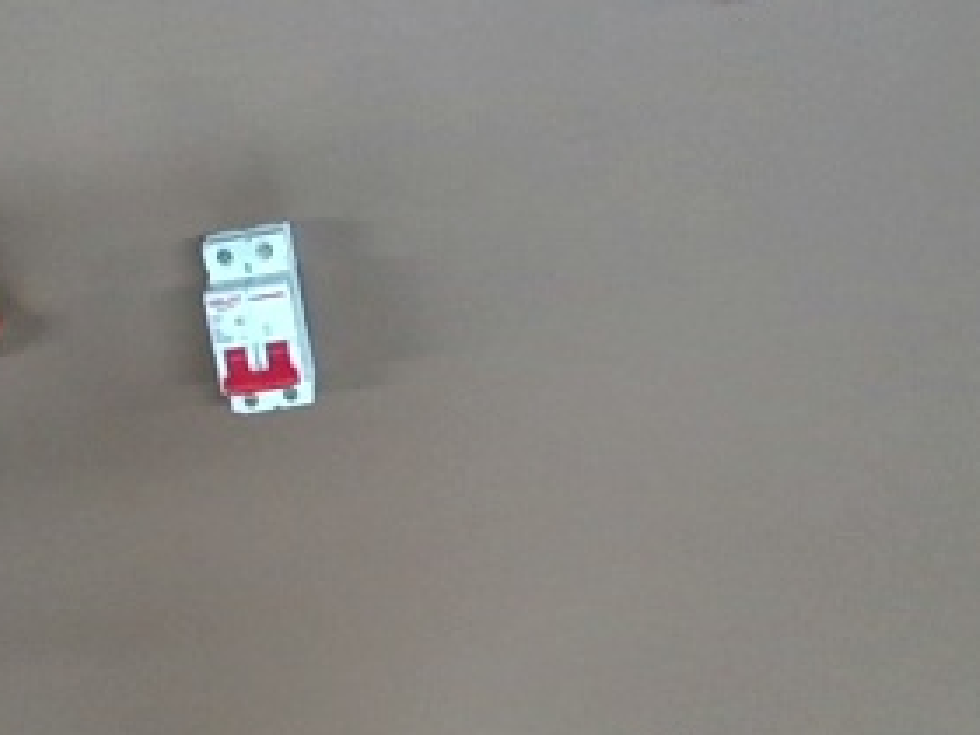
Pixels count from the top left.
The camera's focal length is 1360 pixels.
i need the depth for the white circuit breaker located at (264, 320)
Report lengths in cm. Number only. 55.8
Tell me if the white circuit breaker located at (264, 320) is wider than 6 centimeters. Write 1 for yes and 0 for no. 0
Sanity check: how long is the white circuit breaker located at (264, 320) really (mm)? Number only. 78
